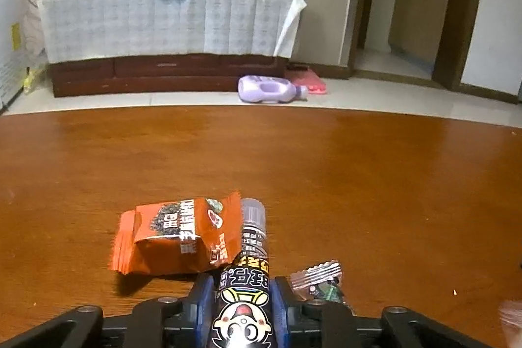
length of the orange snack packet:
7.2 centimetres
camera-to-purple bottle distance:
168.5 centimetres
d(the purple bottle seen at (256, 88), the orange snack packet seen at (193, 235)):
159.2 centimetres
